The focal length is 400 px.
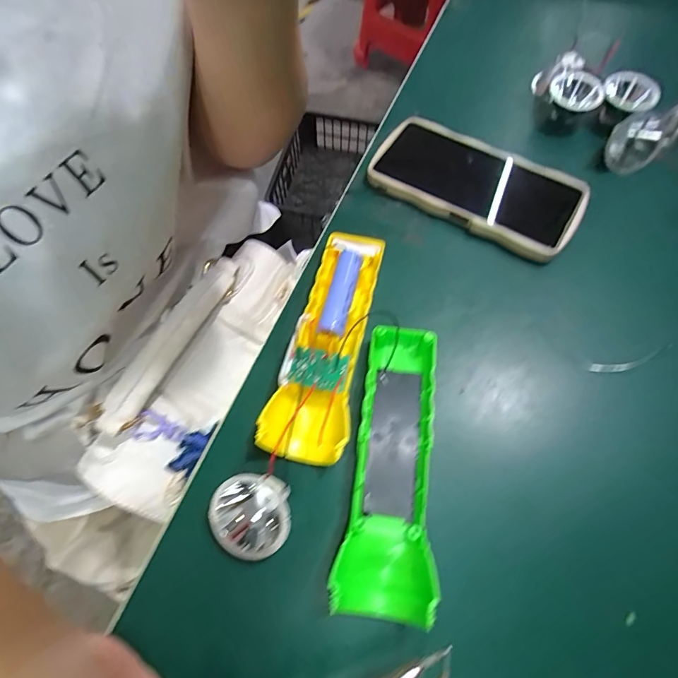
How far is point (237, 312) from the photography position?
0.910ft

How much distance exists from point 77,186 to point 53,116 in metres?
0.027

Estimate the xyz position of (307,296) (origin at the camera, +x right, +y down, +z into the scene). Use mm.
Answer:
(-22, -30, 284)

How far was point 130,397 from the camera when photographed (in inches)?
9.09

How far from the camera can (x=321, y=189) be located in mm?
1311

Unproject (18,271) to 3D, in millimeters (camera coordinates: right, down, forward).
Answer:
(-136, -29, 169)

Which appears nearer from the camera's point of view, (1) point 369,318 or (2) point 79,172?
(2) point 79,172

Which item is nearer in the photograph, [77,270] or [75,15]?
[75,15]

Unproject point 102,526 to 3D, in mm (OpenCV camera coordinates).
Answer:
(-205, 163, 346)

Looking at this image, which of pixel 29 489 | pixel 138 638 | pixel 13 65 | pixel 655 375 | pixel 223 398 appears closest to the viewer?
pixel 13 65

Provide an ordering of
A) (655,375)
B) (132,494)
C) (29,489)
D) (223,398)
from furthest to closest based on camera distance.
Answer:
(655,375) > (29,489) > (223,398) > (132,494)

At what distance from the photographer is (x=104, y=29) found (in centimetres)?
16.7

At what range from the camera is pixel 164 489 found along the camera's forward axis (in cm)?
25.4

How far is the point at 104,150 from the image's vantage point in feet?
0.590

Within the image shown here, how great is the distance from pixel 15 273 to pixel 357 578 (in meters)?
0.220

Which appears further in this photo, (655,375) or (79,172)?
(655,375)

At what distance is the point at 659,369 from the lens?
40.1cm

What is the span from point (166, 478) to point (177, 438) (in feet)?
0.083

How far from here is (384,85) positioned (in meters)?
1.501

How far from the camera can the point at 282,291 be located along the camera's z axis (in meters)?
0.305

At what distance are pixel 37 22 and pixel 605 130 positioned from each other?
1.333 feet

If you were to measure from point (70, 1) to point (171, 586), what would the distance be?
280mm

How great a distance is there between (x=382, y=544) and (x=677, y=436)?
371 millimetres
